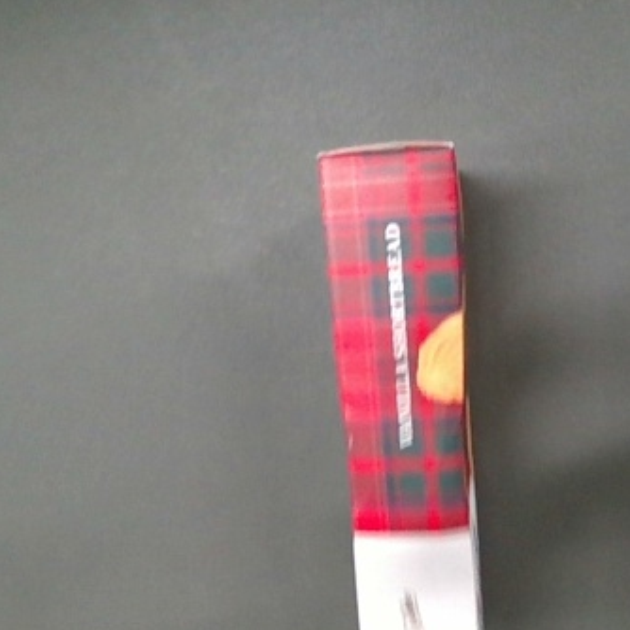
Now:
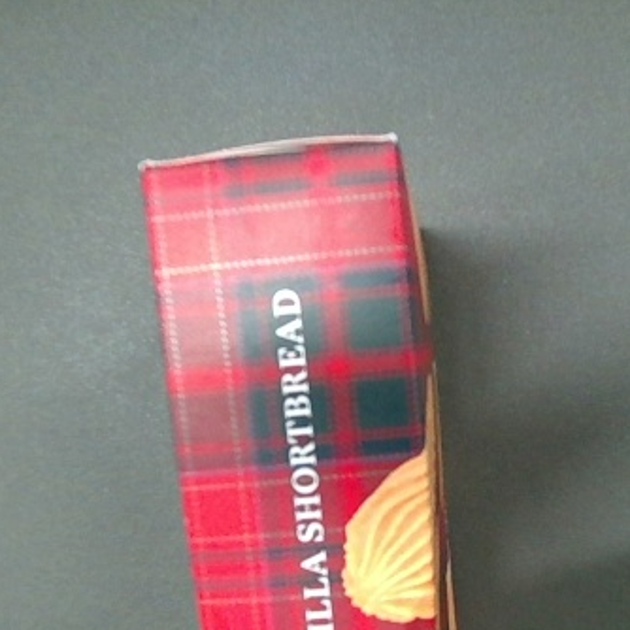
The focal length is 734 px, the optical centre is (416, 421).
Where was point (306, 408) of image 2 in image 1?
[400, 287]
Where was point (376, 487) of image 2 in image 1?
[435, 329]
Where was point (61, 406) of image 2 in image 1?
[210, 286]
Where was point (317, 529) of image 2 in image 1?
[404, 352]
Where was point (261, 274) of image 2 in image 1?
[380, 216]
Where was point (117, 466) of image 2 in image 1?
[248, 329]
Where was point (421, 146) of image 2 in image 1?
[460, 115]
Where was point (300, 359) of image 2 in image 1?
[398, 261]
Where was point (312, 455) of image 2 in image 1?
[402, 312]
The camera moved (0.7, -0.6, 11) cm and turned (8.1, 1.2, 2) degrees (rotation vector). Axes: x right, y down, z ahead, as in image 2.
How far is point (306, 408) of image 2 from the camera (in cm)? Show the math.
In image 1: (400, 287)
Lens distortion: small
Without the rotation = (400, 287) rotated by (-8.1, -1.2, -2) degrees = (382, 393)
Parallax in x = 382 - 306 = 76 px
Pixels from centre = 382 - 416 = -34 px
Depth = (focal length * move right - pixels from centre * move ahead) / parallax = (734 * 0.7 - (-34) * 11) / 76 = (513.8 - (-374)) / 76 = 887.8 / 76 = 11.7 cm
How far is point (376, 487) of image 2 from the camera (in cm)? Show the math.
In image 1: (435, 329)
Lens distortion: small
Without the rotation = (435, 329) rotated by (-8.1, -1.2, -2) degrees = (418, 433)
Parallax in y = 433 - 487 = -54 px
Pixels from centre = 433 - 421 = 12 px
Depth = (focal length * move down - pixels from centre * move ahead) / parallax = (734 * (-0.6) - 12 * 11) / (-54) = (-440.4 - 132) / (-54) = -572.4 / (-54) = 10.6 cm
